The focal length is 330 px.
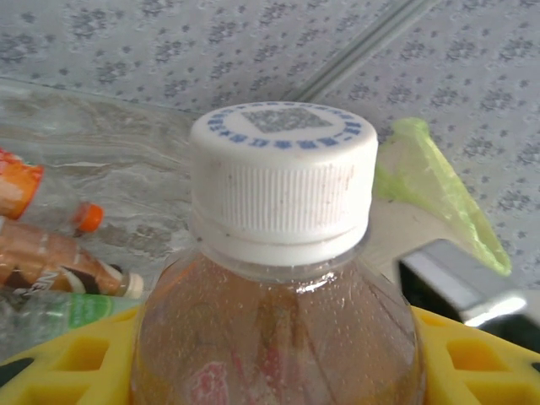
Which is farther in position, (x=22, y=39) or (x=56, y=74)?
(x=56, y=74)

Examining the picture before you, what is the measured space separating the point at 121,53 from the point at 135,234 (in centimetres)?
25.2

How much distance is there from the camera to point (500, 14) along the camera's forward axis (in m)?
0.579

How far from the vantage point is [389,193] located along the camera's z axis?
0.467 m

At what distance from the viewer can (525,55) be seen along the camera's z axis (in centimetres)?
56.6

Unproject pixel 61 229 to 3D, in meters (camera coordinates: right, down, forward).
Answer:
(-0.225, 0.028, 0.346)

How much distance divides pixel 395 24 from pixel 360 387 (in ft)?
2.464

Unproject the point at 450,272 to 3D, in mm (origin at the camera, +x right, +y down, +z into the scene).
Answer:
(67, 26, 124)

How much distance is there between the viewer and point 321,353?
2.37 inches

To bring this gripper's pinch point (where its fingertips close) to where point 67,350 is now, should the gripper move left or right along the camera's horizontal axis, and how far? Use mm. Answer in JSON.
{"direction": "left", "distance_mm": 43}

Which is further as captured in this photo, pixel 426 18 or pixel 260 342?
pixel 426 18

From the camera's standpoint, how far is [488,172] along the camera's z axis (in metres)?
0.612

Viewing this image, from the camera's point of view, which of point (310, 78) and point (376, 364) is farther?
point (310, 78)

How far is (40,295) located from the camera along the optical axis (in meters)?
0.275

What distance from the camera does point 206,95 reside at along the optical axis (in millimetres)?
633

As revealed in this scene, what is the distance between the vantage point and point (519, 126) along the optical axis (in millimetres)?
580

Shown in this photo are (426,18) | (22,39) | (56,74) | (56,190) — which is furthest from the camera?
(426,18)

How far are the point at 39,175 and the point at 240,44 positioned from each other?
375 mm

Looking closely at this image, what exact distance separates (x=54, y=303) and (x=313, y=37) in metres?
0.587

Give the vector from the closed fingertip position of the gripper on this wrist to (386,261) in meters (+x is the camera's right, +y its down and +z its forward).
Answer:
(0.162, 0.051, 0.390)

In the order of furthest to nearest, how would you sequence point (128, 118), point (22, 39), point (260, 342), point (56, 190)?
point (128, 118) > point (22, 39) > point (56, 190) > point (260, 342)

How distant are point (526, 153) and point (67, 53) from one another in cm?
73.4

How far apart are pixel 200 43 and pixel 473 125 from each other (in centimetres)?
51.1

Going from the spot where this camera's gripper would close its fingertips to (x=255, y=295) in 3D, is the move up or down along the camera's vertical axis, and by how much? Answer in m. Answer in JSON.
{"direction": "up", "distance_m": 0.017}

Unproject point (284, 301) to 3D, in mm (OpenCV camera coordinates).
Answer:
(2, 19, 62)

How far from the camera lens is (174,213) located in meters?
0.478

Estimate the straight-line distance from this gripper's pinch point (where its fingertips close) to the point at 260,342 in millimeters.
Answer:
34
